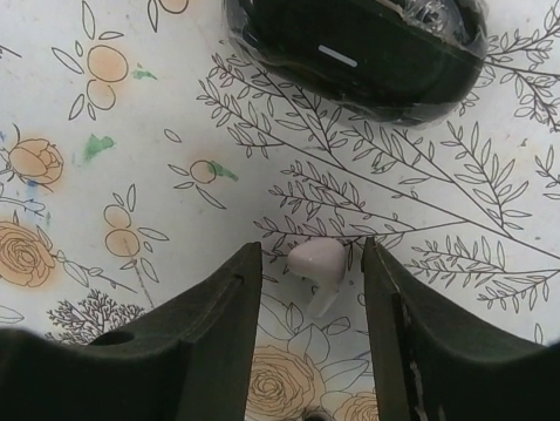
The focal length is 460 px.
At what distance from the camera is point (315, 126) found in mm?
138

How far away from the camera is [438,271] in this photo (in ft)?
0.489

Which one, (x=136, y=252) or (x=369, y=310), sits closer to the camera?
(x=369, y=310)

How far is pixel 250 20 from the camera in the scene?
0.107 metres

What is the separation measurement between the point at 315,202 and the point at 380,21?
62 mm

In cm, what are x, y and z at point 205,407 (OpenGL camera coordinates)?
(-1.2, -3.3, -7.8)

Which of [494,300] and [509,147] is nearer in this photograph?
[509,147]

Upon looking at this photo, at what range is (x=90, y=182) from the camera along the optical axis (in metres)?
0.159

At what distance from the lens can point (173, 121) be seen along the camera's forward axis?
145 millimetres

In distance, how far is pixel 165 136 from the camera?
5.82 inches

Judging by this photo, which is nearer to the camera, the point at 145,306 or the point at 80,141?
the point at 80,141

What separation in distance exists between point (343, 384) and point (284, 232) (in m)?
0.066

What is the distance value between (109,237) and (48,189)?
0.085 feet

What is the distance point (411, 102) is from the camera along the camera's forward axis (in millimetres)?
107

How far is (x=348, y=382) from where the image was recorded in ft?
0.569

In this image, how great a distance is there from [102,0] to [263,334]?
0.121 m

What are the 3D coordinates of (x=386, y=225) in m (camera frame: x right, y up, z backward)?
(0.034, -0.005, -0.146)

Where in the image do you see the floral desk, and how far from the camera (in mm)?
(82, 142), 154 mm
